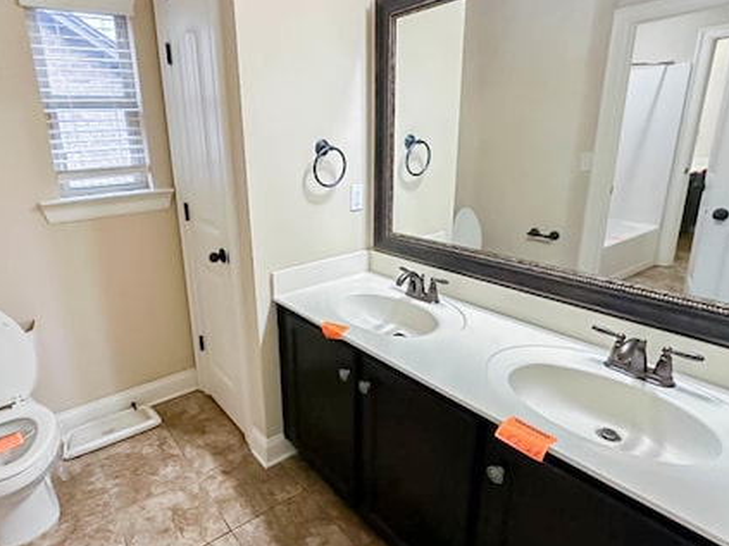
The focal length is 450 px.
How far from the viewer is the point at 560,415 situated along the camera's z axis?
1.35 m

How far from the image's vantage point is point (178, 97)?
6.30 ft

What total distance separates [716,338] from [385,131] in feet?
4.07

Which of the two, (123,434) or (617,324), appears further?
(123,434)

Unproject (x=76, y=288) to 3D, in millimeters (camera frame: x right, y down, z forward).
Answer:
(-1401, 75, 1980)

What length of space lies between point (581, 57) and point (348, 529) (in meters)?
1.75

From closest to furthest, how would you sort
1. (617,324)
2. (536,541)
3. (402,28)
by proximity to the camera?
(536,541), (617,324), (402,28)

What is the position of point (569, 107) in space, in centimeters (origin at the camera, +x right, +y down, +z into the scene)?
(59, -49, 143)

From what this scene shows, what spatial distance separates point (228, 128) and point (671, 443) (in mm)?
1610

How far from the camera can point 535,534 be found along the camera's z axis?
3.64 ft

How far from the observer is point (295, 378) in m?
1.83

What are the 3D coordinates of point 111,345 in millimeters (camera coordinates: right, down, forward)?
(-1325, 377, 2160)

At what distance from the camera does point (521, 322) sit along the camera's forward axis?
5.23ft

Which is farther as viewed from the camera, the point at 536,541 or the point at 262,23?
the point at 262,23

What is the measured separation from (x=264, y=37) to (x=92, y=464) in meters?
1.99

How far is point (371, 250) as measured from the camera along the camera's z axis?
2.10 m

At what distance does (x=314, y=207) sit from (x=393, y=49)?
69 cm

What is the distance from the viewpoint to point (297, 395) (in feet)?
6.08

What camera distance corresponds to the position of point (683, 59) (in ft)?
3.98

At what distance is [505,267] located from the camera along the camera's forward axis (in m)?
1.61

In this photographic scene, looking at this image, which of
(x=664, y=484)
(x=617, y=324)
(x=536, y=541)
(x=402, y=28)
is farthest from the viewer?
(x=402, y=28)

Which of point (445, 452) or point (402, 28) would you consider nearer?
point (445, 452)

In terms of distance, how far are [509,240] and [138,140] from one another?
1.73 m
